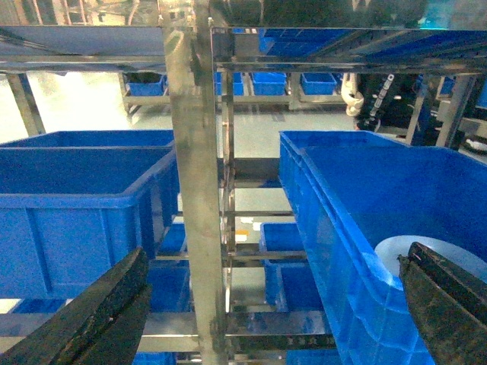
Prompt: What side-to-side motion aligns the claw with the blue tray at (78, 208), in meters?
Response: Around 0.238 m left.

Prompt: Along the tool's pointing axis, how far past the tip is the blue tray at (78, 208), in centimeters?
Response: Still 27.0 cm.

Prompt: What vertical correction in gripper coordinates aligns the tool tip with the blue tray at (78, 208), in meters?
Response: Go 0.162 m down.

